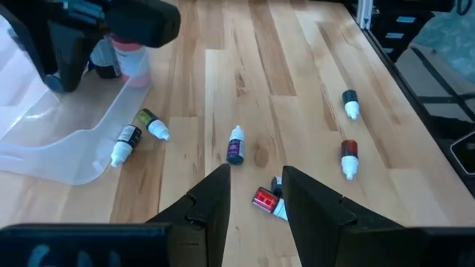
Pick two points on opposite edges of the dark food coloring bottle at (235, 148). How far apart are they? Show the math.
True size ≈ 4.5 cm
Edges: (235, 128), (235, 164)
Size in pixels = 164 - 128 = 36 px
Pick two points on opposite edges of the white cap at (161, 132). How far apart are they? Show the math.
True size ≈ 2.9 cm
Edges: (151, 122), (169, 140)
Size in pixels = √((169 - 151)² + (140 - 122)²) = 25 px
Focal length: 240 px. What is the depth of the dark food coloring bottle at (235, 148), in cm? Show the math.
Depth = focal length × true size / size in pixels = 240 × 4.5 / 36 = 30.0 cm
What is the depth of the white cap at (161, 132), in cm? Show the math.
Depth = focal length × true size / size in pixels = 240 × 2.9 / 25 = 27.8 cm
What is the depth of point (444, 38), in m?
2.223
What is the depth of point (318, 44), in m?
0.470
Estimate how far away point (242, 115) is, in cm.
33.6
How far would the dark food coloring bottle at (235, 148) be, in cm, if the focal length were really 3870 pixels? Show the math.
Depth = focal length × true size / size in pixels = 3870 × 4.5 / 36 = 483.8 cm
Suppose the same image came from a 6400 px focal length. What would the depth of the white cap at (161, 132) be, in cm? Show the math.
Depth = focal length × true size / size in pixels = 6400 × 2.9 / 25 = 742.4 cm
